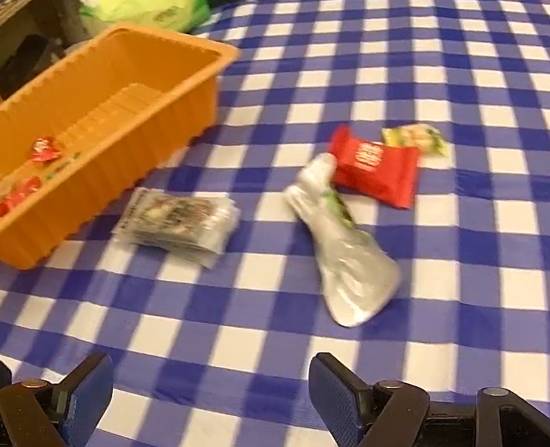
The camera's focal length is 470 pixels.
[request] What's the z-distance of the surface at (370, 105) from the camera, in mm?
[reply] 393 mm.
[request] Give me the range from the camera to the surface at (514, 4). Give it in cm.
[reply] 47.8 cm.
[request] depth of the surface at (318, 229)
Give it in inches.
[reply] 11.7 in.
